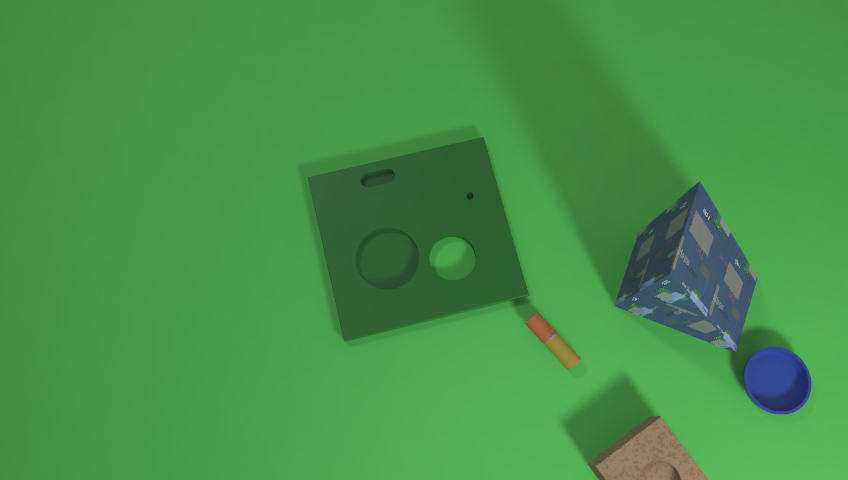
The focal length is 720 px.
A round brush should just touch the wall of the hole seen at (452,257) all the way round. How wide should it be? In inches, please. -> about 1.5 inches
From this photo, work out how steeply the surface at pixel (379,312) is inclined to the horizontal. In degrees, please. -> about 0°
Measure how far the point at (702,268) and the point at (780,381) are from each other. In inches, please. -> about 5.9 inches
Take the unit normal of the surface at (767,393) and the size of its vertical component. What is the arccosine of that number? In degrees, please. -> about 0°
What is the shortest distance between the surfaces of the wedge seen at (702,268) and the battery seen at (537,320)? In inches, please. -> about 2.0 inches
